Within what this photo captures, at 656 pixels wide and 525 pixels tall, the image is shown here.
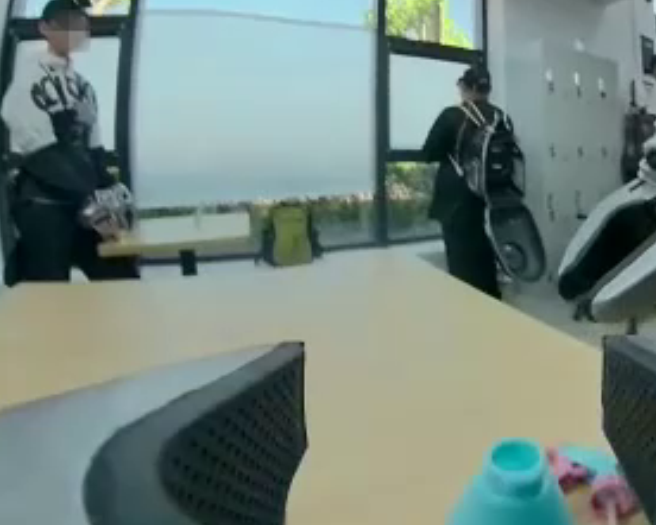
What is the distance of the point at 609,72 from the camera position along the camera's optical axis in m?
1.903

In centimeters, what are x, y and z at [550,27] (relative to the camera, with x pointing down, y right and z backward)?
(-194.9, 177.3, -216.5)

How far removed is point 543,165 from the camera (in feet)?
6.686

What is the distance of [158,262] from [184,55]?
1324mm

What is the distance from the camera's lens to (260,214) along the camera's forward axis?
2.561 meters

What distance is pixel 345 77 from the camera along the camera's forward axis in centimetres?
237.5

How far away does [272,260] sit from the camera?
2390mm

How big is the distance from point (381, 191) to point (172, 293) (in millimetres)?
2047

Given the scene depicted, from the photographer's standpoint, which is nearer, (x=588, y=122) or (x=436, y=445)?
(x=436, y=445)

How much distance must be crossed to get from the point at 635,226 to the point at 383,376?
0.359 m

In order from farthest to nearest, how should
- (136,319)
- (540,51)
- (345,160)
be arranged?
1. (345,160)
2. (540,51)
3. (136,319)

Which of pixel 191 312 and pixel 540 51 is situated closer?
pixel 191 312

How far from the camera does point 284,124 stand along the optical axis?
7.937 ft

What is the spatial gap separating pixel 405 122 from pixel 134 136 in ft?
6.178

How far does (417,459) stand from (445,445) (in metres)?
0.033

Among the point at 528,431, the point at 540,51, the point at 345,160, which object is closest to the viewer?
the point at 528,431

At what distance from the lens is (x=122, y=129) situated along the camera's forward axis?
7.204 feet

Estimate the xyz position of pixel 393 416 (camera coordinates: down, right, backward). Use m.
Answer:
(0.175, 0.065, -0.405)

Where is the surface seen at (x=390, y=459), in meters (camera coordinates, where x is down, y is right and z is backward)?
(0.194, 0.050, -0.345)

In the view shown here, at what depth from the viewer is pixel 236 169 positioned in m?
2.458

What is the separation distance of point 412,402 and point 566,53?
259.0cm

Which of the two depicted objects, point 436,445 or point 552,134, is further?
point 552,134

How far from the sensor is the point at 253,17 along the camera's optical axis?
216.3 centimetres
